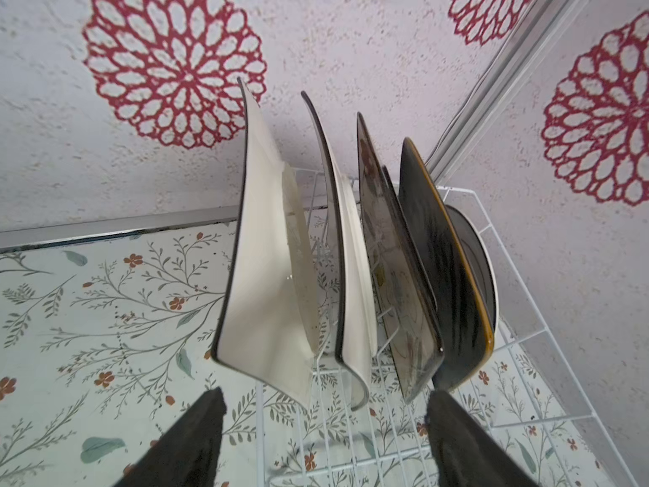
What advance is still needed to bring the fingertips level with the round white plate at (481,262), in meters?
Along the tool axis, the round white plate at (481,262) sits beyond the tool tip by 0.182 m.

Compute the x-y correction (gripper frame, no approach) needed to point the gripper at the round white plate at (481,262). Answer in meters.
In the end effector's frame, pointing the fingers straight at the round white plate at (481,262) calls for a shift of 0.157 m to the right and 0.053 m down.

